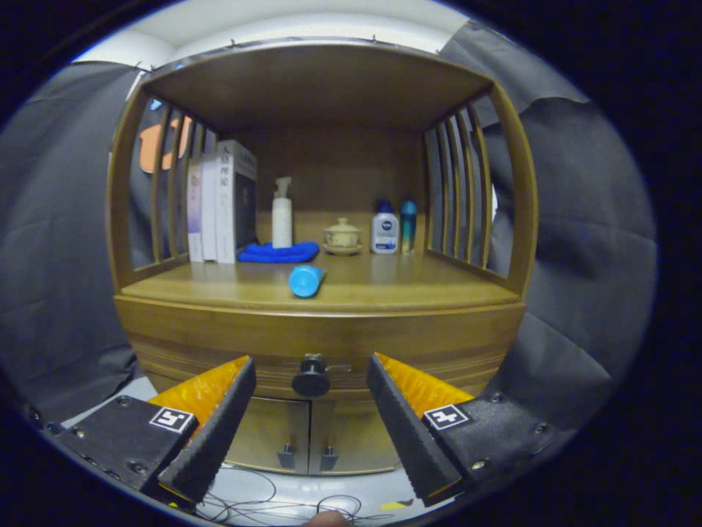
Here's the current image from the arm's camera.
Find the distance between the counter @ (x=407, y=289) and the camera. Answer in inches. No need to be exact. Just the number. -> 11
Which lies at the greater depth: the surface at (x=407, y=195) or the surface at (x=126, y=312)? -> surface at (x=407, y=195)
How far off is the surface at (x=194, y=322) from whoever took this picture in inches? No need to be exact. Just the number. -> 8
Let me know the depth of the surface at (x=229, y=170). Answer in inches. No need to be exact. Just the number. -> 14
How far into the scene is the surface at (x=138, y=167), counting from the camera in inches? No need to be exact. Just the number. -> 24
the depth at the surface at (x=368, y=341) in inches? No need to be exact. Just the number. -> 9
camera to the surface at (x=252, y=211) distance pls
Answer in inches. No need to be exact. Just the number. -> 20
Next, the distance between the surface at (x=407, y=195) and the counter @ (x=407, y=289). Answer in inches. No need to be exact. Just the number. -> 15
